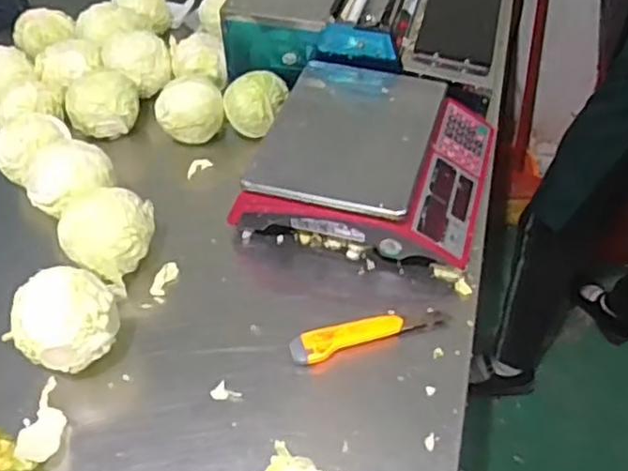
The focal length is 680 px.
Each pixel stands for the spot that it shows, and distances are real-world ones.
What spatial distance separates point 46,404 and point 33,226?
306mm

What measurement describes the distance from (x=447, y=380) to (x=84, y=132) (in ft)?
2.22

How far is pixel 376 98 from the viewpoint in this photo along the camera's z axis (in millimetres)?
1012

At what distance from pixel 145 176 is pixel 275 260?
326 millimetres

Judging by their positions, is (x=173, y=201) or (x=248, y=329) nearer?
(x=248, y=329)

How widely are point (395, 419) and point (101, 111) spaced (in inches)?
25.41

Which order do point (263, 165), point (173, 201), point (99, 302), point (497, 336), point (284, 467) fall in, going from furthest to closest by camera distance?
point (497, 336) > point (173, 201) > point (263, 165) > point (99, 302) > point (284, 467)

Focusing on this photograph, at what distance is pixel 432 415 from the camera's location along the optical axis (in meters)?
0.77

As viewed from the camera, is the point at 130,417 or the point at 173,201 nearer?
the point at 130,417

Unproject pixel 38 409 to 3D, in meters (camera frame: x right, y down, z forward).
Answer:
(-0.319, 0.201, 0.785)

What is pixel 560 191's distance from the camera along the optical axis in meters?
1.39

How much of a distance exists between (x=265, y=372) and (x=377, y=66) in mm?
548

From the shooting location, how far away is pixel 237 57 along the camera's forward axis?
1117mm

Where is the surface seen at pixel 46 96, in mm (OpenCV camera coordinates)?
(-419, -218, 1070)

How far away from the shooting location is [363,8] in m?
1.07

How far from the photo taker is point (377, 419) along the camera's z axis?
765mm

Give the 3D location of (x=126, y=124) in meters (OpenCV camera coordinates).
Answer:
(-0.297, -0.176, 1.079)

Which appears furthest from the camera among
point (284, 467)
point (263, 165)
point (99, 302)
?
point (263, 165)

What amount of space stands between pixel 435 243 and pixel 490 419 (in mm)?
940

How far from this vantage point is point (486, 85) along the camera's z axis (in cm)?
105.5

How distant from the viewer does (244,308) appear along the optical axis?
87.6 centimetres

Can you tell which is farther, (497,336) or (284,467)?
(497,336)

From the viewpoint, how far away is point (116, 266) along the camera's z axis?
0.87 m
